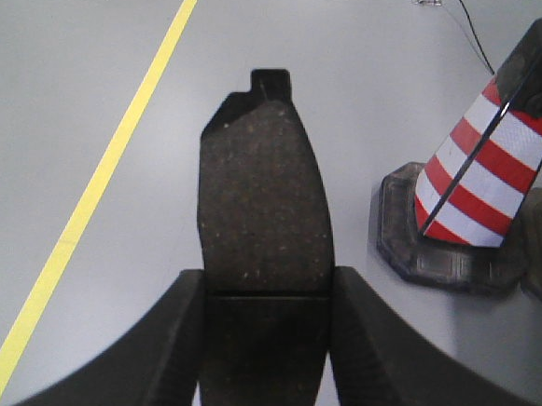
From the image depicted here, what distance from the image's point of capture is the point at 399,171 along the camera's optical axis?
52.39 inches

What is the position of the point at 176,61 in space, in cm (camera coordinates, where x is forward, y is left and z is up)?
(169.3, 34.9, 52.4)

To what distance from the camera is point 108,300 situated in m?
1.164

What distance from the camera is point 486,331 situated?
1.131 meters

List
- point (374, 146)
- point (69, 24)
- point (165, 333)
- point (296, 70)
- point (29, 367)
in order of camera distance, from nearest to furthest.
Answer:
point (165, 333)
point (29, 367)
point (374, 146)
point (296, 70)
point (69, 24)

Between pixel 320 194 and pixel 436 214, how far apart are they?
1040 millimetres

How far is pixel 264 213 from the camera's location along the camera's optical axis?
12.3 centimetres

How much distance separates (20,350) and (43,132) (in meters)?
0.703

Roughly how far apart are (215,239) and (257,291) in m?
0.018

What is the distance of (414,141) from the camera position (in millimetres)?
1480

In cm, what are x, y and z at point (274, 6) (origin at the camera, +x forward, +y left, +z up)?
(189.6, -1.5, 81.6)

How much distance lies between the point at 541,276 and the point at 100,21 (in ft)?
5.750

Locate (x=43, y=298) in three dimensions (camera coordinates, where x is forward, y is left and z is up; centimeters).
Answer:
(116.4, 56.8, -23.9)

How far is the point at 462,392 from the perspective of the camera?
7.8cm

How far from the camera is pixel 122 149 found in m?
1.447

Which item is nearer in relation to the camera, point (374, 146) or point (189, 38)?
point (374, 146)

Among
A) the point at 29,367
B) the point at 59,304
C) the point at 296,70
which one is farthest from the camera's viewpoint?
the point at 296,70

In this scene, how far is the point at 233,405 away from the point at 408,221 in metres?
1.156

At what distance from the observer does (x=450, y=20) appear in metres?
1.849

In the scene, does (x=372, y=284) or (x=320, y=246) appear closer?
(x=320, y=246)

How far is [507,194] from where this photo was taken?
1.005m

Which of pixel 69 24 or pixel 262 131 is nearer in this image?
pixel 262 131

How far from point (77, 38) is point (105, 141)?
56.5 centimetres
